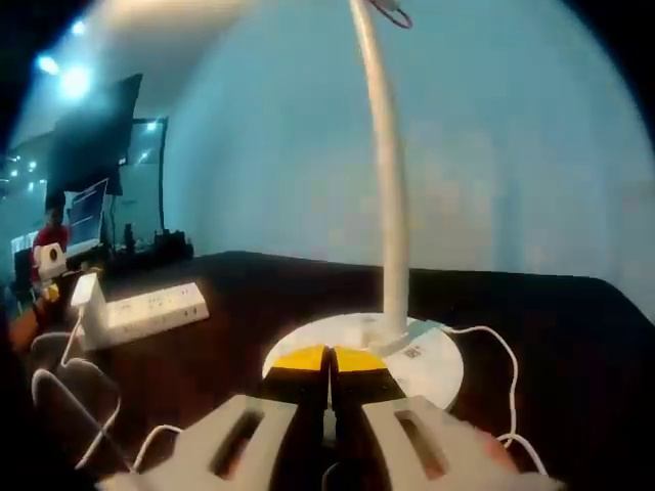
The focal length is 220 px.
(1) Depth ordering question: the spot at pixel <471, 140> in front of the spot at pixel <444, 329> relative to the camera?
Solution: no
(2) Checking: how far is the spot at pixel <227, 269> from my camera right now? (Unit: cm)
Solution: The spot at pixel <227, 269> sits 51.6 cm from the camera.
(3) Where along the depth axis is the spot at pixel <481, 342>, counting from the camera? (Unit: cm)
Solution: Along the camera's viewing axis, the spot at pixel <481, 342> is 14.5 cm out.
(4) Can you tell how far the spot at pixel <168, 167> is from the camera? (Unit: cm)
Solution: The spot at pixel <168, 167> lies at roughly 173.0 cm from the camera.
(5) What depth does the camera see the spot at pixel <363, 196> at? (Unit: cm)
Solution: Along the camera's viewing axis, the spot at pixel <363, 196> is 46.9 cm out.
(6) How far does the spot at pixel <313, 269> lie from the point of view of this shot? (Unit: cm)
Solution: The distance between the lens and the spot at pixel <313, 269> is 46.6 cm.
